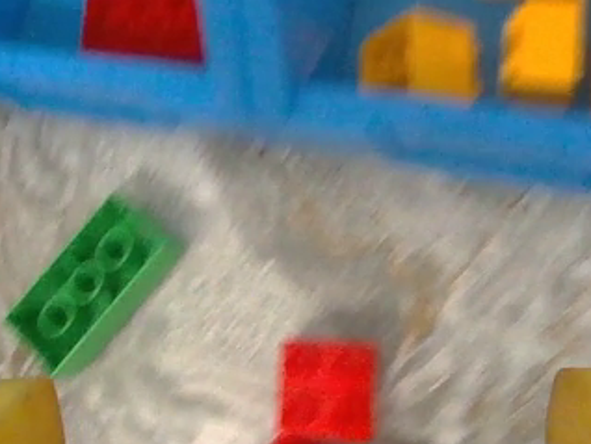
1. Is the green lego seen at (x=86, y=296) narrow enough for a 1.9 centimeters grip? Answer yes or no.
No
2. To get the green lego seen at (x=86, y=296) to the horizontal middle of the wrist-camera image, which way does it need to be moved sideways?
Right
